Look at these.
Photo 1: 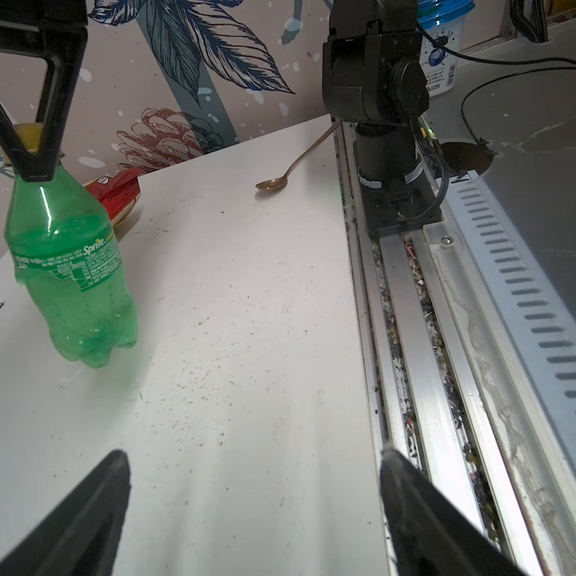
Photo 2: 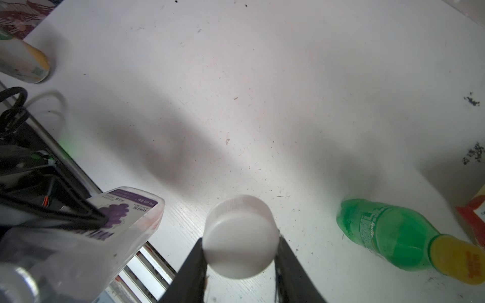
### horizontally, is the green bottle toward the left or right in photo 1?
left

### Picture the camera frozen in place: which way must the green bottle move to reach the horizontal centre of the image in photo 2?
left

